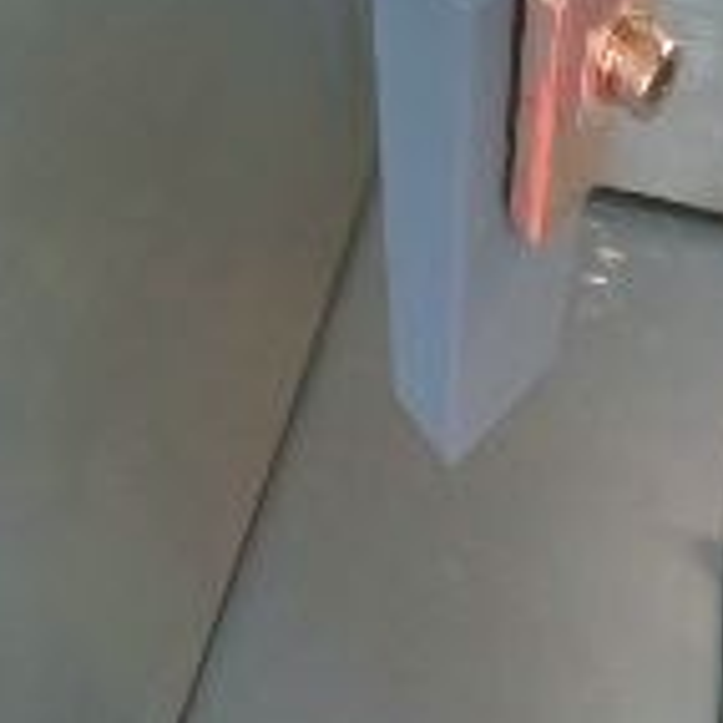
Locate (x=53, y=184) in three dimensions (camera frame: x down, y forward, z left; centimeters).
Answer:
(-5.3, 32.3, 12.0)

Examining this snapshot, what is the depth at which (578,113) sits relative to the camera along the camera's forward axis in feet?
0.410

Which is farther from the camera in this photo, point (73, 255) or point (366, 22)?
point (366, 22)

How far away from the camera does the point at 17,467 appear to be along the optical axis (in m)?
0.301

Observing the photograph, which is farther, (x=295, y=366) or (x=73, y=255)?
(x=295, y=366)

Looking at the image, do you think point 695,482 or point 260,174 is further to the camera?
point 260,174

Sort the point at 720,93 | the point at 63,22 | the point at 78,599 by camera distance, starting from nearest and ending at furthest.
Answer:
the point at 78,599 → the point at 63,22 → the point at 720,93

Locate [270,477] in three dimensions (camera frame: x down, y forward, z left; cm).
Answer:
(4.0, 37.5, 4.1)

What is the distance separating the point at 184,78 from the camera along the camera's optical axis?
36.8 centimetres

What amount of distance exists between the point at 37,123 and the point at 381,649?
210 millimetres

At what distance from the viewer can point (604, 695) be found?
316mm

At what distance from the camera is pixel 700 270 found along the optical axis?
39.4 cm

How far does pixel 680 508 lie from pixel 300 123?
23.3 centimetres

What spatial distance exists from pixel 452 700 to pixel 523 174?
0.731 ft

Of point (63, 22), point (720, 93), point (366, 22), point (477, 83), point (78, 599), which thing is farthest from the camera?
point (366, 22)

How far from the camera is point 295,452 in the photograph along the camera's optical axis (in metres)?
0.379

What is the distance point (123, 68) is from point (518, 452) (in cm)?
21.6

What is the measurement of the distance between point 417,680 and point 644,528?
111 millimetres

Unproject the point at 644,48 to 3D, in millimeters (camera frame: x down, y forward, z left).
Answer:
(-35, 113, -42)

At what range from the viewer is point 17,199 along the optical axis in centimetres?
31.4

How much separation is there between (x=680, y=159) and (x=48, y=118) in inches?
11.79

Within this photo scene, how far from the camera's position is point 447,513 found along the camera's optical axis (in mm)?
357

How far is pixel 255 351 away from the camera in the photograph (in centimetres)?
37.2
